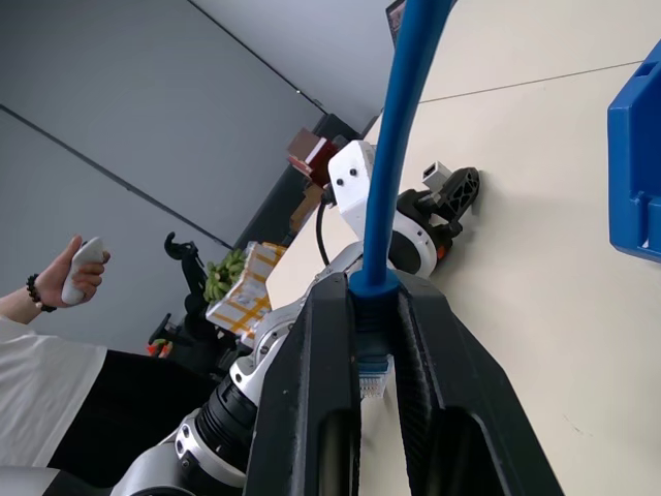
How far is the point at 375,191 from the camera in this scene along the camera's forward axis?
74 mm

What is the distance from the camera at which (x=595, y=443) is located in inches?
7.05

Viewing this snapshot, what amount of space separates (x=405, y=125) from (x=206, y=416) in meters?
0.266

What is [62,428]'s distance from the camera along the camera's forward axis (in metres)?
0.802

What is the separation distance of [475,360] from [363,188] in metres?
0.241

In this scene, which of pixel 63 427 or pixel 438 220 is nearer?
pixel 438 220

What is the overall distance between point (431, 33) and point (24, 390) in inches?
39.40

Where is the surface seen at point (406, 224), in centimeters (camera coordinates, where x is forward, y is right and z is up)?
(29.0, 5.7, 1.6)

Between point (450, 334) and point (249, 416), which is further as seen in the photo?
point (249, 416)

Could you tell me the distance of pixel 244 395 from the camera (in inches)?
10.54

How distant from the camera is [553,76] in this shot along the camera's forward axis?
345 millimetres

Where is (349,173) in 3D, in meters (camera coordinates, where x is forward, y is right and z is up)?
(0.310, 0.018, 0.057)

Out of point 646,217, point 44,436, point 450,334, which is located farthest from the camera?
point 44,436

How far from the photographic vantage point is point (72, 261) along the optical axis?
77.8 centimetres

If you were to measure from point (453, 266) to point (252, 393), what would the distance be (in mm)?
180

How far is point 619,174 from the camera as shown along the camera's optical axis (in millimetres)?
179

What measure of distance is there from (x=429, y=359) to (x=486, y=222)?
278 millimetres

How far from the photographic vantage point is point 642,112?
172 millimetres

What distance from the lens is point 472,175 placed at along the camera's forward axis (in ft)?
1.119

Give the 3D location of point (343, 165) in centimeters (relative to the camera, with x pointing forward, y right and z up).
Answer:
(31.4, 1.3, 6.3)

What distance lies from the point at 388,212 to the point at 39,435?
0.977 metres

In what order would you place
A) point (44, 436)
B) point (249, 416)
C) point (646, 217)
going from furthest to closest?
point (44, 436) > point (249, 416) > point (646, 217)
